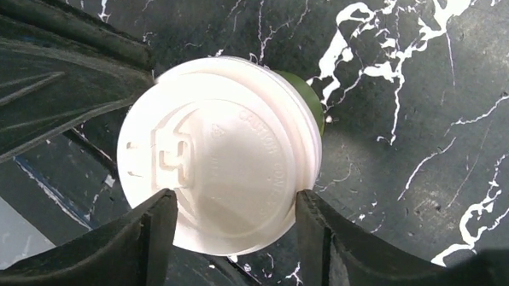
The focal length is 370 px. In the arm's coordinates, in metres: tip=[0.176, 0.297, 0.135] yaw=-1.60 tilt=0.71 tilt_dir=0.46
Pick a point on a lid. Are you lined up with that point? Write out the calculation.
Lid: at (205, 147)
Where the gripper would land if it went straight down: (236, 194)
Gap right in the image ≈ -0.014 m
Gap up in the image ≈ 0.019 m
Image right, in the arm's axes = (cos(yaw), sin(yaw)) = (cos(-1.60), sin(-1.60)) = (-0.029, -1.000)
Image up, in the arm's axes = (-sin(yaw), cos(yaw)) = (1.000, -0.029)
Move = gap right × image right + gap up × image up = -0.014 × (-0.029, -1.000) + 0.019 × (1.000, -0.029) = (0.019, 0.013) m
New position = tip + move = (0.176, 0.297) + (0.019, 0.013) = (0.195, 0.310) m
Length of the move = √(0.019² + 0.013²) = 0.023 m
Lined up (within 0.02 m)? 0.023 ≥ 0.02, so no
